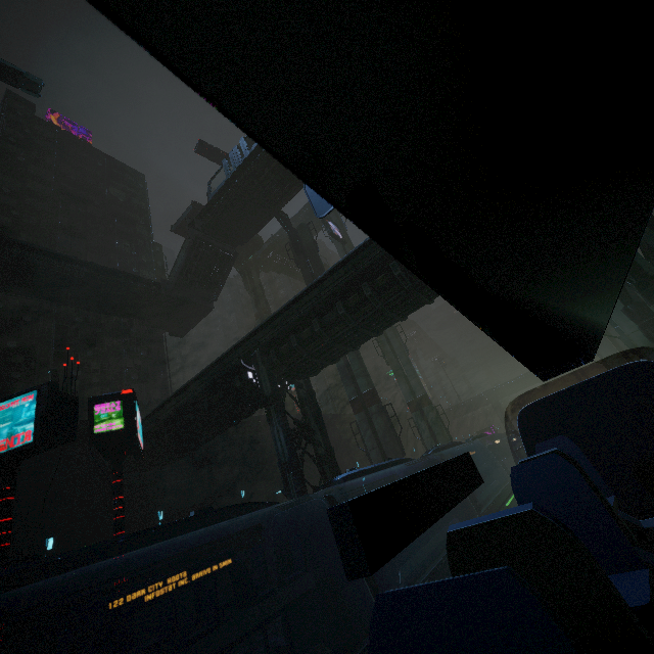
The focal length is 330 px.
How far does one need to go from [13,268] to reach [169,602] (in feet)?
93.8

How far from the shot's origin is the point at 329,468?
49.7 ft

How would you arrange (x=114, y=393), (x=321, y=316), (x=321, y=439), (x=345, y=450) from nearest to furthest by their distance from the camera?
(x=114, y=393)
(x=321, y=316)
(x=321, y=439)
(x=345, y=450)

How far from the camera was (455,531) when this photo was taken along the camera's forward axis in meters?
1.17

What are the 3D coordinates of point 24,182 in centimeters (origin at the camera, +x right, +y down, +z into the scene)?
(-3414, -1629, 3684)

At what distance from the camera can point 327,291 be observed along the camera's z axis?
1362 centimetres

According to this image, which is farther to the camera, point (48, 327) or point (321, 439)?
point (48, 327)

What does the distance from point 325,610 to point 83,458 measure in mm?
18681

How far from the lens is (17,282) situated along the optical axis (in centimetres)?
2503

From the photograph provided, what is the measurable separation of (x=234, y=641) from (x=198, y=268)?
29780 millimetres

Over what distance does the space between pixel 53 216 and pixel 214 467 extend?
36.1m

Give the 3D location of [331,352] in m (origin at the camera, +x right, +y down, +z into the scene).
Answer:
(0.21, 1.14, 14.86)

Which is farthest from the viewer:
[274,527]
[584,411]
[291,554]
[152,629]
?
[152,629]

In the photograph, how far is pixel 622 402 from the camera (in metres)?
4.44

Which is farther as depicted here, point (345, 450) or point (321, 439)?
point (345, 450)

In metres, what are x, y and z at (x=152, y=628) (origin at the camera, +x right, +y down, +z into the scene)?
(-9.45, 16.38, 17.73)

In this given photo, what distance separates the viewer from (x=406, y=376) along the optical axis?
32.6 meters

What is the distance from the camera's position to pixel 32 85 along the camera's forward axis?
29359 millimetres

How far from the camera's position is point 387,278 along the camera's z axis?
12227 mm

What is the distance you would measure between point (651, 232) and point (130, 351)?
40.4 meters

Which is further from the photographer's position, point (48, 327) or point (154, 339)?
point (154, 339)

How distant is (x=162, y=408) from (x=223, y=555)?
51.3ft

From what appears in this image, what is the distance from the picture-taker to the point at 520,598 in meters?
0.61
